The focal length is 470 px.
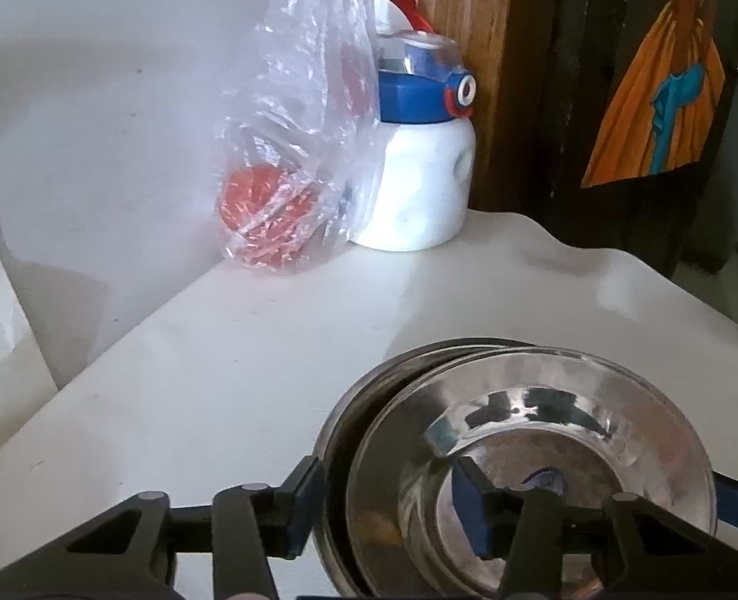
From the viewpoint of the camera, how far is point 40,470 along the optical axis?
205mm

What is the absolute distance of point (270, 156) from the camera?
11.36 inches

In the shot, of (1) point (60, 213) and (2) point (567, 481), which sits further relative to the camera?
(1) point (60, 213)

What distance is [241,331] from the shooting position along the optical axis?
0.973 ft

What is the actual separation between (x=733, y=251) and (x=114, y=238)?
217.6 cm

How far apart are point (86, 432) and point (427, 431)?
0.191 meters

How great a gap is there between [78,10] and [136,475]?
25.2 cm

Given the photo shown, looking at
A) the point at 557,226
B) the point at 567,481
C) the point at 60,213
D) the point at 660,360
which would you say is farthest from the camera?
the point at 557,226

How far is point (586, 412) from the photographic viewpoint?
0.194 m

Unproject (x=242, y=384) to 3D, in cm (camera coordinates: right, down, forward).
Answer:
(-7.3, 4.7, 26.2)

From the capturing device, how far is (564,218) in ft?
2.363

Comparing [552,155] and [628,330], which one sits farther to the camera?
[552,155]

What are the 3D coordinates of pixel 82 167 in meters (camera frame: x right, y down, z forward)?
(-0.166, -0.082, 0.234)

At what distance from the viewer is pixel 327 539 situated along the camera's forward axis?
14.4 centimetres

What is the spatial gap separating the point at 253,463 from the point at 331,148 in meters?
0.187

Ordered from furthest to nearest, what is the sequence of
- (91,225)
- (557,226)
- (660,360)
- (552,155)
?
(557,226) → (552,155) → (660,360) → (91,225)

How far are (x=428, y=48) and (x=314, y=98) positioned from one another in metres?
0.101

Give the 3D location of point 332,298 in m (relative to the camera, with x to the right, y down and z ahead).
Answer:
(-0.025, -0.001, 0.323)

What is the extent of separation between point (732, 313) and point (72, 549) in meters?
1.956

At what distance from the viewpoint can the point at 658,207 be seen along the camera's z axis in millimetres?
964

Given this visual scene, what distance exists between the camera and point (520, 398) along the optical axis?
20.1 centimetres

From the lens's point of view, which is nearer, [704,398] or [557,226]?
[704,398]

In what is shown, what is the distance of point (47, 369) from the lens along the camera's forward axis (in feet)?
0.797
